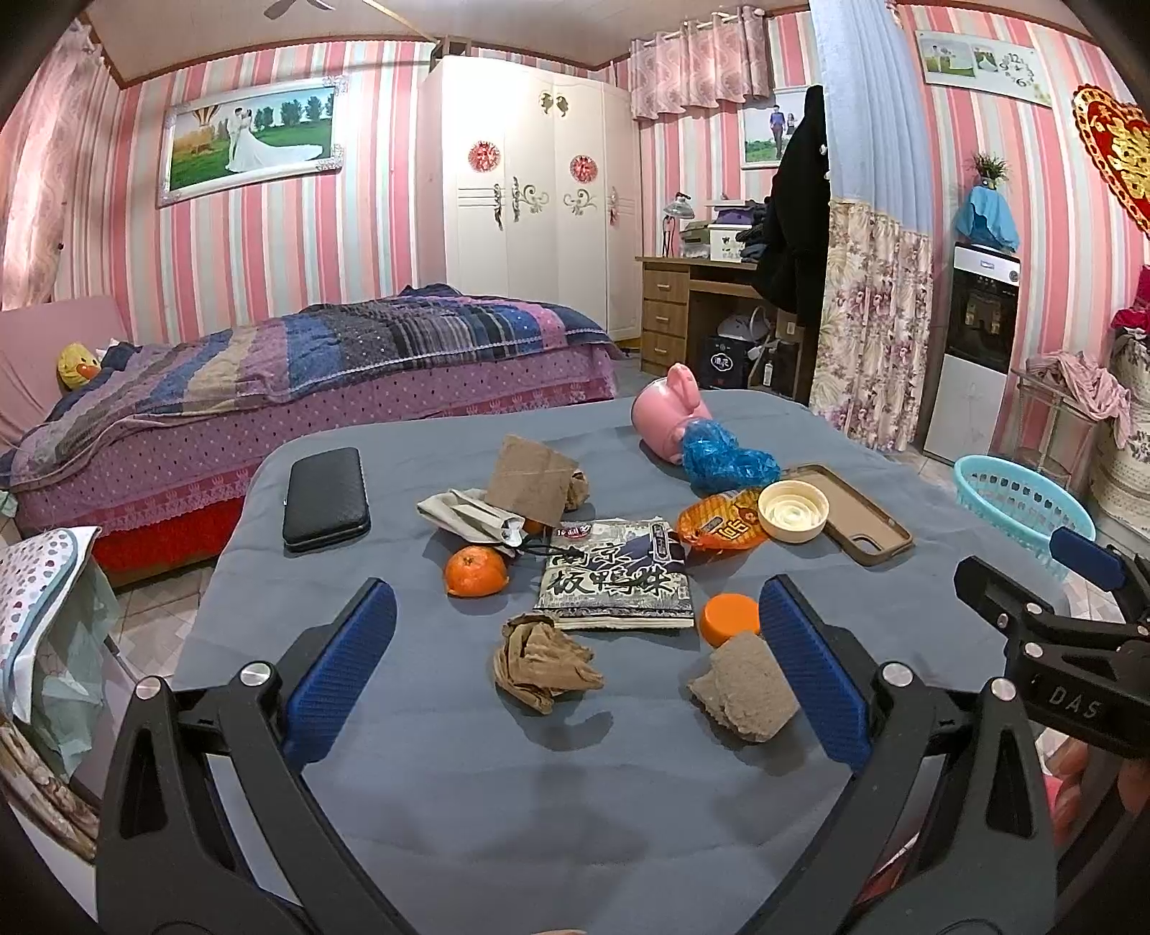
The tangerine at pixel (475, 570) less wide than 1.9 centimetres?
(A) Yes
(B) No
(B) No
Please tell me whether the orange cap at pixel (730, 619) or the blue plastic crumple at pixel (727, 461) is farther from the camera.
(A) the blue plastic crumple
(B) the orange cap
(A) the blue plastic crumple
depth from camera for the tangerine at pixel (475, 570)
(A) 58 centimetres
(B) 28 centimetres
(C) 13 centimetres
(B) 28 centimetres
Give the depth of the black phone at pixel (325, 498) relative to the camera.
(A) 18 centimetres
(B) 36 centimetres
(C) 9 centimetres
(B) 36 centimetres
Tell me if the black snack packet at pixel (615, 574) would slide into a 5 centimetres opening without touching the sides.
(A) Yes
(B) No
(B) No
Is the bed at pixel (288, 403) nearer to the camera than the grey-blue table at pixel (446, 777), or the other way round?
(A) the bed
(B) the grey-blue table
(B) the grey-blue table
